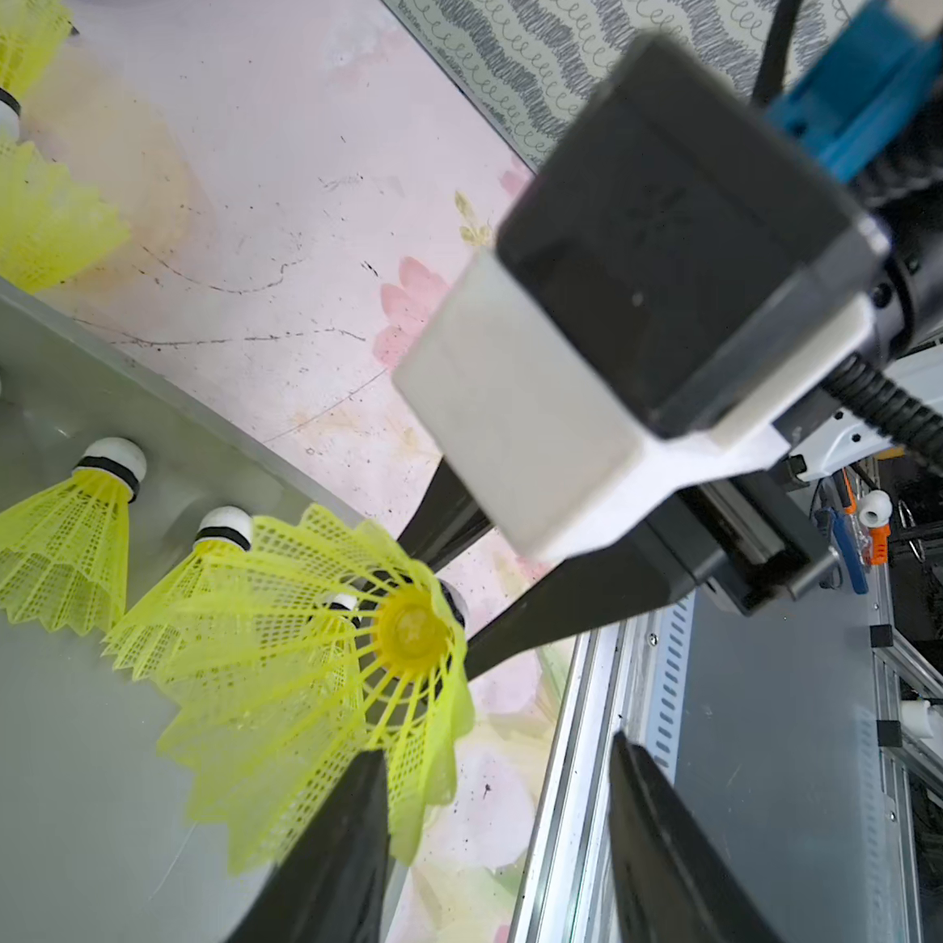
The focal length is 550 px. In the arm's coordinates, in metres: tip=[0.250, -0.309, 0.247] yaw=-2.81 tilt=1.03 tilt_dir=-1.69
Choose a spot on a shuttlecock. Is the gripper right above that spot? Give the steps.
Shuttlecock: pixel (67, 537)
Spot straight below the gripper: (436, 772)
Error right in the image ≈ -0.079 m
Error up in the image ≈ 0.069 m
Image right, in the arm's axes = (cos(yaw), sin(yaw)) = (cos(-2.81), sin(-2.81)) = (-0.946, -0.326)
Image up, in the arm's axes = (-sin(yaw), cos(yaw)) = (0.326, -0.946)
Move = error right × image right + error up × image up = -0.079 × (-0.946, -0.326) + 0.069 × (0.326, -0.946) = (0.097, -0.040) m
New position = tip + move = (0.250, -0.309) + (0.097, -0.040) = (0.347, -0.349) m
Distance to move = √(0.097² + (-0.040)²) = 0.105 m
Lined up (within 0.02 m)? 0.105 ≥ 0.02, so no
